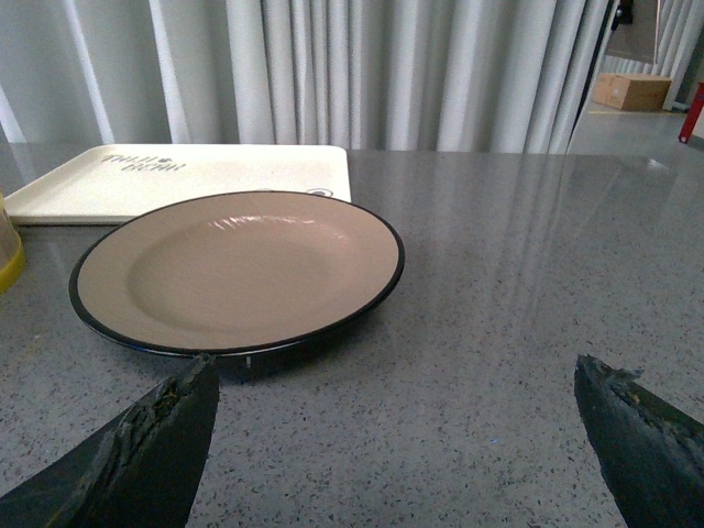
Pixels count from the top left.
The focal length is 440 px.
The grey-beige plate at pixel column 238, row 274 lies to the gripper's left.
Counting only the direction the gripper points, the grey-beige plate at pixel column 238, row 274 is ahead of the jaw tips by 217 millimeters.
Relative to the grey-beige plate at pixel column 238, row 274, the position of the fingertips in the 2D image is lower.
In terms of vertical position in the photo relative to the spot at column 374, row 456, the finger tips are further up.
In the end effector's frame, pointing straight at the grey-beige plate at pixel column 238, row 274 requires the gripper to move down.
